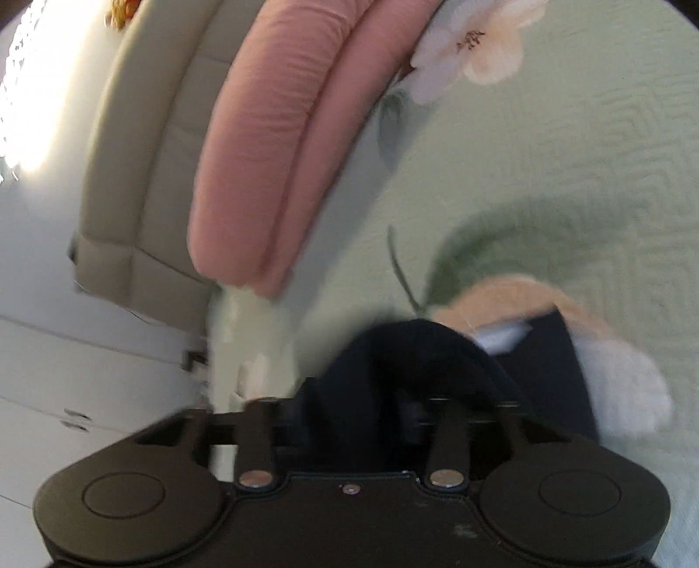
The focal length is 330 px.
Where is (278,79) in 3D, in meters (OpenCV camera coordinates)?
(-0.068, -0.201, 0.231)

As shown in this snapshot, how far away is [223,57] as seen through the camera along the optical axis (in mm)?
535

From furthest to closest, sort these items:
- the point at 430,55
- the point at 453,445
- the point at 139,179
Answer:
the point at 139,179
the point at 430,55
the point at 453,445

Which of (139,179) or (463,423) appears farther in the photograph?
(139,179)

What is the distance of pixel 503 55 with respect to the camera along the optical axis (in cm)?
20.3

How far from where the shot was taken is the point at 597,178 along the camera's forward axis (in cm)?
13.7

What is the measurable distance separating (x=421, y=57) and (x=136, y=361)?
5.545ft

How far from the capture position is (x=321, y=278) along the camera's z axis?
39.9 centimetres

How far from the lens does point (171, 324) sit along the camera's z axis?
3.295ft

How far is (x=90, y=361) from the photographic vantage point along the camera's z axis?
1165mm

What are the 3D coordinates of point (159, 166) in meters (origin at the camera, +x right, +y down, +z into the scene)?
(-0.511, -0.360, 0.672)

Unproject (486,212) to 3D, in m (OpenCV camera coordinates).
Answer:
(0.092, -0.065, 0.208)

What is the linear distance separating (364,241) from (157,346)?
1.44 meters

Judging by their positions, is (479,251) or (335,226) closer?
(479,251)

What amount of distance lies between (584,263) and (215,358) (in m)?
0.93

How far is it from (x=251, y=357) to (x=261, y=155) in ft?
1.30

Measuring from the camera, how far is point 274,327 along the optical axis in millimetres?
506

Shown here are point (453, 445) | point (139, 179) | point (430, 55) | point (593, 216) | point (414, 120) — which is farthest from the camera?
point (139, 179)

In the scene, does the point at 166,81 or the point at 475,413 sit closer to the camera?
the point at 475,413

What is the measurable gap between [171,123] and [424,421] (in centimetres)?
85.5

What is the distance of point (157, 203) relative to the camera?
73.5 cm

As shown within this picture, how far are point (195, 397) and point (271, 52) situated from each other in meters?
1.59

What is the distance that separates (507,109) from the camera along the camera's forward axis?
7.81 inches
